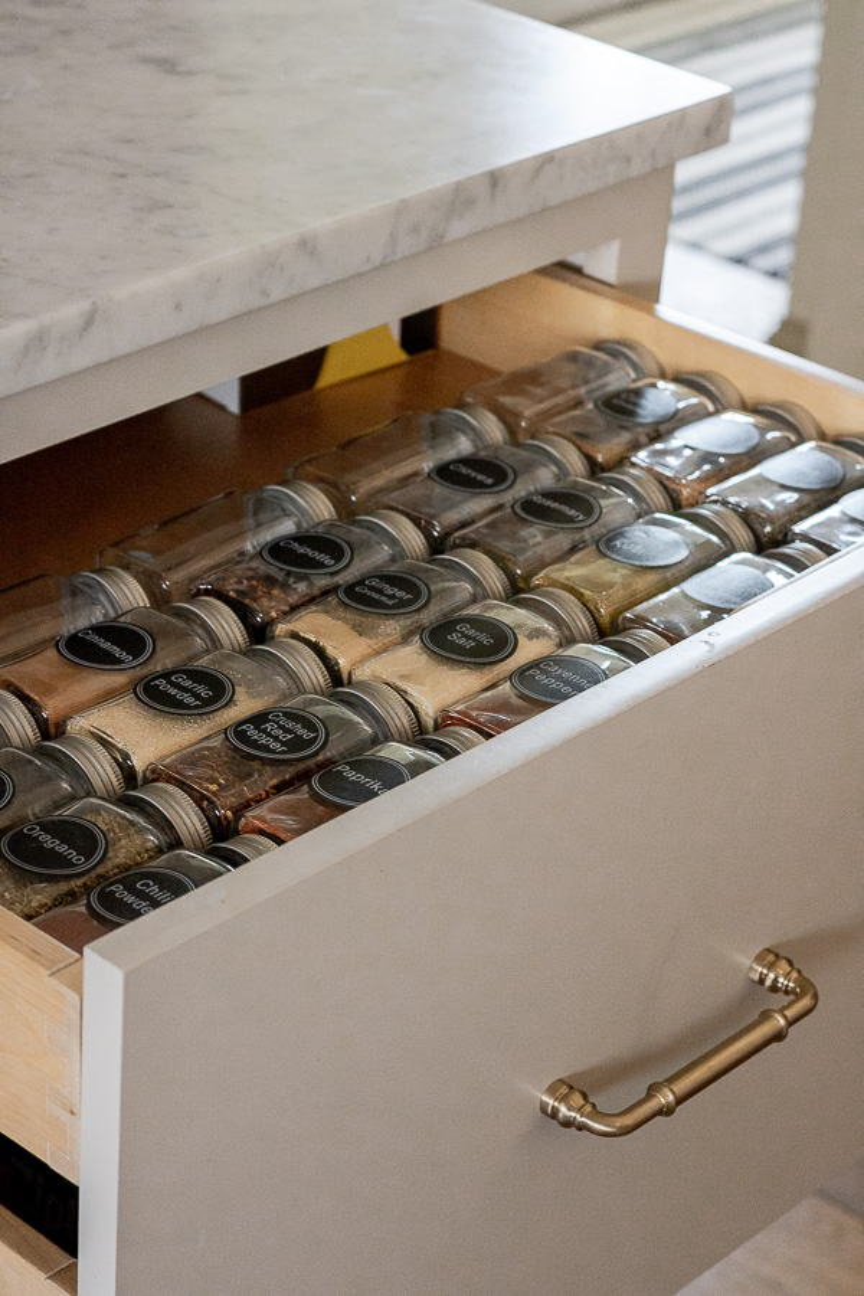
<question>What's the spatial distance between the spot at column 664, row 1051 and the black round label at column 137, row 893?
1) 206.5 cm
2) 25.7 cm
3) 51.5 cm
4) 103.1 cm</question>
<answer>2</answer>
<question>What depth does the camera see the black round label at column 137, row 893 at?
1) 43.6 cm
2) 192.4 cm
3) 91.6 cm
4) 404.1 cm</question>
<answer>3</answer>
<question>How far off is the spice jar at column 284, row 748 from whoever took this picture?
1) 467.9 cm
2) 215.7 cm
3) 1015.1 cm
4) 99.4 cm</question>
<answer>4</answer>
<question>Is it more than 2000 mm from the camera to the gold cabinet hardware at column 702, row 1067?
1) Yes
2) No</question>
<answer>2</answer>
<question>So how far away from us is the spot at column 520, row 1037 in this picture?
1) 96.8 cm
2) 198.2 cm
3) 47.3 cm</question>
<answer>1</answer>
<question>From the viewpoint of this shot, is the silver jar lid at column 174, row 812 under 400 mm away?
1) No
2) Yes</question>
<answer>1</answer>
